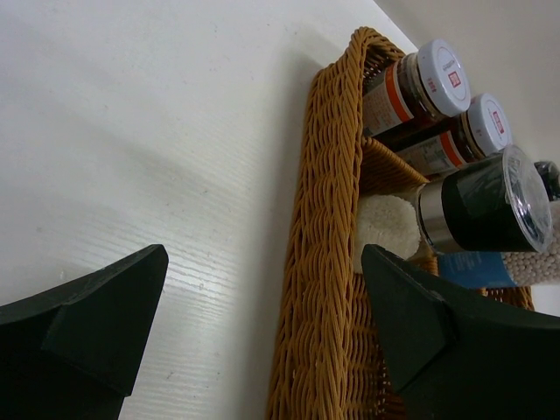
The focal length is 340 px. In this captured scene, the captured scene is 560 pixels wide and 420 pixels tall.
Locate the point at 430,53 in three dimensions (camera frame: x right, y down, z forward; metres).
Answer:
(0.117, -0.120, 0.252)

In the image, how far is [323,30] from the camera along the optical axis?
361mm

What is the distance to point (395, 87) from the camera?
27.0 cm

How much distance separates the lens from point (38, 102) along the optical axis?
17.8 centimetres

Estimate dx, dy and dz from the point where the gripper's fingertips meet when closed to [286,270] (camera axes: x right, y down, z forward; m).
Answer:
(0.014, 0.023, 0.095)

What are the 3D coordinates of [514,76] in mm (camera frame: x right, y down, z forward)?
(395, -227, 554)

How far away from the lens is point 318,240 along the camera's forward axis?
0.23 metres

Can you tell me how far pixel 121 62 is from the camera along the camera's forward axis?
0.21 meters

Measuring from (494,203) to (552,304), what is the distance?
566mm

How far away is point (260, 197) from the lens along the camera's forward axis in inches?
9.91

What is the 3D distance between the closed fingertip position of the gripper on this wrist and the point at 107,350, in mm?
71

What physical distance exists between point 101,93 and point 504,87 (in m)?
0.64

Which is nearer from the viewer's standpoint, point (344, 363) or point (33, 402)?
point (33, 402)

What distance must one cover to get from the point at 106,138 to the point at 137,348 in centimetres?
12.7

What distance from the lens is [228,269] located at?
0.22m

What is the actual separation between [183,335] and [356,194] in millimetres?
136

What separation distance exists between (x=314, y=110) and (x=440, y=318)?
243 millimetres

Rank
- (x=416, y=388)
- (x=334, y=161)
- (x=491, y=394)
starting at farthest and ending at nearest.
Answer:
(x=334, y=161) > (x=416, y=388) > (x=491, y=394)

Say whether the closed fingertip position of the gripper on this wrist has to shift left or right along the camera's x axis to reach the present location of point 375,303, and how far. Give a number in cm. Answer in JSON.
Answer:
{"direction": "right", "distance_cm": 4.3}

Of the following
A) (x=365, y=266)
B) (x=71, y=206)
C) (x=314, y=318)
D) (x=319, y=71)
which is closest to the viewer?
(x=365, y=266)

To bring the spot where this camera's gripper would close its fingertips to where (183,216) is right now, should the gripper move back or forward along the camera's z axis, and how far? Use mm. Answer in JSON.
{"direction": "forward", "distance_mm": 62}

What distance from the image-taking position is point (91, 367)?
9.0 centimetres

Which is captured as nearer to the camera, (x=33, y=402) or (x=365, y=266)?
(x=33, y=402)

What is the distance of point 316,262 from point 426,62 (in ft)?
0.56

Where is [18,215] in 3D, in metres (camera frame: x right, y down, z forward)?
(-0.121, 0.000, 0.160)

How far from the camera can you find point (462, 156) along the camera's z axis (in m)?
0.31

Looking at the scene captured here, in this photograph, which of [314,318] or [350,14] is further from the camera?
[350,14]
